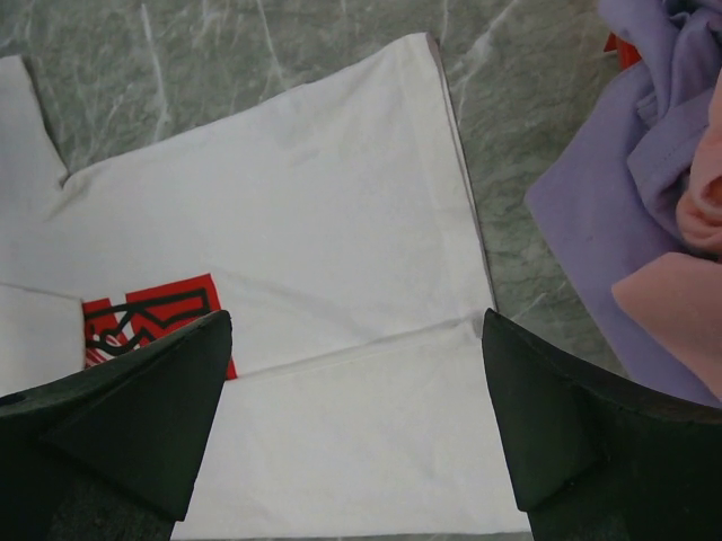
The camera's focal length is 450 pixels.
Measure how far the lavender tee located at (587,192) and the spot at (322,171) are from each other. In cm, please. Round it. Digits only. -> 19
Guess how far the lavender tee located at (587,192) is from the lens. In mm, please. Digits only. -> 213
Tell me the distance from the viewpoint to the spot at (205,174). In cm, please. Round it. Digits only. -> 37
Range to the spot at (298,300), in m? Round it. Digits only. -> 0.35
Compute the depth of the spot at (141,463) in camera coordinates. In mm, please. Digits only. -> 92
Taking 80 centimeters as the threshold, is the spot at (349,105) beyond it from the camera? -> nope
